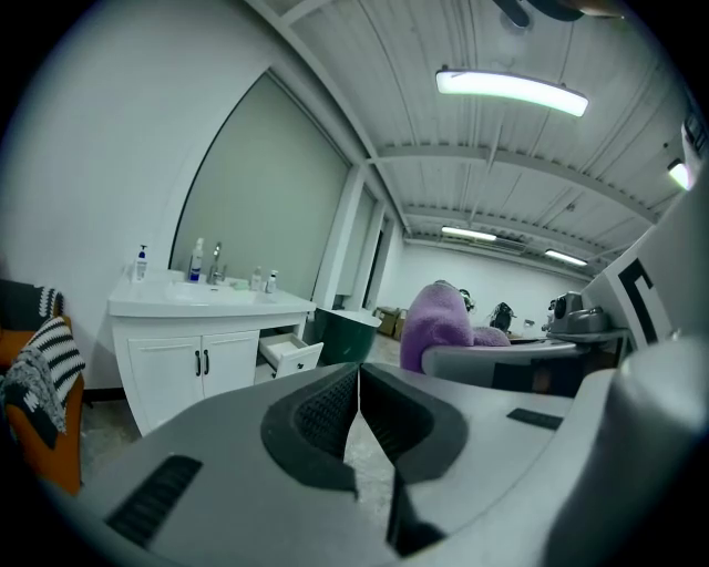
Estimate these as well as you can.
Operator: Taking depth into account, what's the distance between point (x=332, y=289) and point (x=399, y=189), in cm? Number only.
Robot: 230.2
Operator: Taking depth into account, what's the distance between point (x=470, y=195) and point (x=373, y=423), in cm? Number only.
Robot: 340.8
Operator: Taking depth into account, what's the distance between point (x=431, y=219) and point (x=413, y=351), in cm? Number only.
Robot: 397.5
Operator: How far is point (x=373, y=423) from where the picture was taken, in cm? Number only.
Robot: 8.3
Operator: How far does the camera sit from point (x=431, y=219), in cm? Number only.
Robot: 345.2
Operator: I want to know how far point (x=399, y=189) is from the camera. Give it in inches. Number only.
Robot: 114.7
